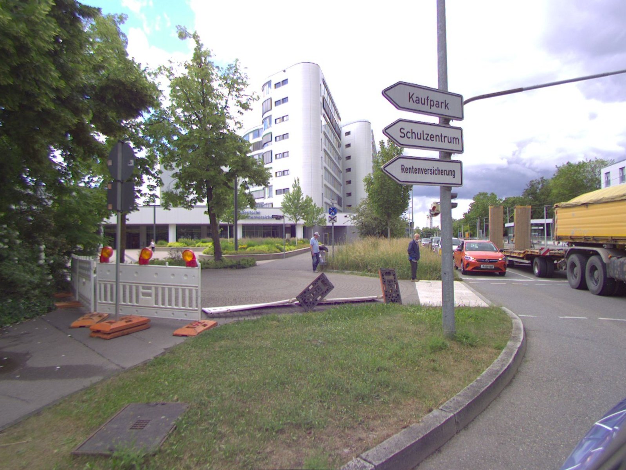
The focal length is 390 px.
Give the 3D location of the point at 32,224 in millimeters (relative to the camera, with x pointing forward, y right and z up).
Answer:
(9661, -7196, 257)

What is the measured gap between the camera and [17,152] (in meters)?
9.72

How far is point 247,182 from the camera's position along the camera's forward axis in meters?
19.3

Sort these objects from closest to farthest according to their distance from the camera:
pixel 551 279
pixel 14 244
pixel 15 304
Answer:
pixel 15 304, pixel 14 244, pixel 551 279

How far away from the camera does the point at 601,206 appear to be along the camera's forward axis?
1085 centimetres

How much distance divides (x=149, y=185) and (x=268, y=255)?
29.7 ft

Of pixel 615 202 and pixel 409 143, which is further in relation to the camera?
pixel 615 202

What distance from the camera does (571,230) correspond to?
12.8 meters

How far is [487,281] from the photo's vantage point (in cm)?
1390

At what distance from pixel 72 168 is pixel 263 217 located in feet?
158

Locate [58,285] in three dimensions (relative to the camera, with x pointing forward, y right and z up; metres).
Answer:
(9.58, -6.45, -1.23)

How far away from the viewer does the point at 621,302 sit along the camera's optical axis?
931 cm

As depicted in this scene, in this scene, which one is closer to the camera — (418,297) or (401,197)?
(418,297)

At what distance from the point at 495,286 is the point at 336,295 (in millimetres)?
5603

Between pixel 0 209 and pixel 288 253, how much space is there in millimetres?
19315

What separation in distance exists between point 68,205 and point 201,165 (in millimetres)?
8558

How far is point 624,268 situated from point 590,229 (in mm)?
1806

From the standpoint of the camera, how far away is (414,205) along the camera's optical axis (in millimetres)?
42078

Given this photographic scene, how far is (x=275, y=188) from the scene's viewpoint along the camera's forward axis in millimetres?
73341

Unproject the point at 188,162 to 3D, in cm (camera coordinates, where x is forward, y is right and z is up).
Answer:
(1860, -604, 340)

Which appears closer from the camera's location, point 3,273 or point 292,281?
point 3,273

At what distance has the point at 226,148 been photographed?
1910 cm

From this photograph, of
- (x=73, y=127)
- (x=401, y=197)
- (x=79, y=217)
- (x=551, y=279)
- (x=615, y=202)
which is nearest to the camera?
(x=73, y=127)
